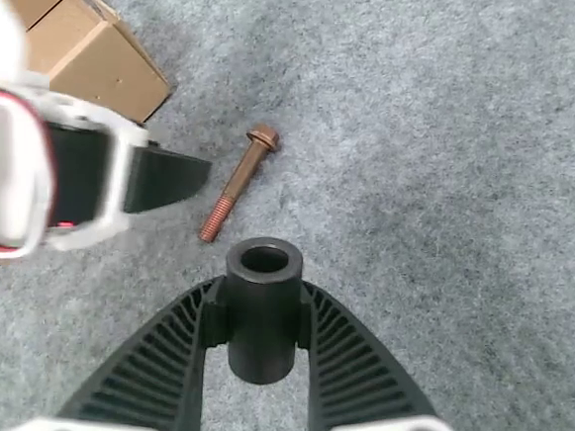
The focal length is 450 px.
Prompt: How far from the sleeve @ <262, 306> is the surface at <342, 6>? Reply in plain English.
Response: I'd say 0.244 m.

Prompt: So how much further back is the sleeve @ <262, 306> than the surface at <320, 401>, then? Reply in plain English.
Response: Looks like 0.028 m.

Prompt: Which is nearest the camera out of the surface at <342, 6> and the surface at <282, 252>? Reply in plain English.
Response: The surface at <282, 252>, I think.

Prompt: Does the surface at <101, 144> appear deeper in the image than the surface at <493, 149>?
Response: nope

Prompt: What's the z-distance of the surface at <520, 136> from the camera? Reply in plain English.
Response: Close to 0.225 m.

